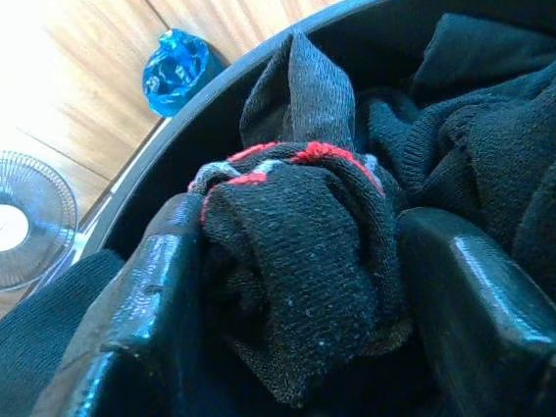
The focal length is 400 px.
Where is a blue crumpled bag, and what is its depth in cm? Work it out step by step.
Pixel: (176, 61)
Endpoints: (144, 96), (204, 41)
Apparent span = √((204 − 144)² + (96 − 41)²) = 81 px
Actual span ≈ 22.1 cm
Depth = focal length × actual span ÷ apparent span = 400 × 22.1 ÷ 81 = 109.1 cm
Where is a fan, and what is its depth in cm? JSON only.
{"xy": [7, 222], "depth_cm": 84.2}
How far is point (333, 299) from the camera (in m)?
0.074
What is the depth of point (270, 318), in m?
0.077
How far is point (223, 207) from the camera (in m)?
0.082
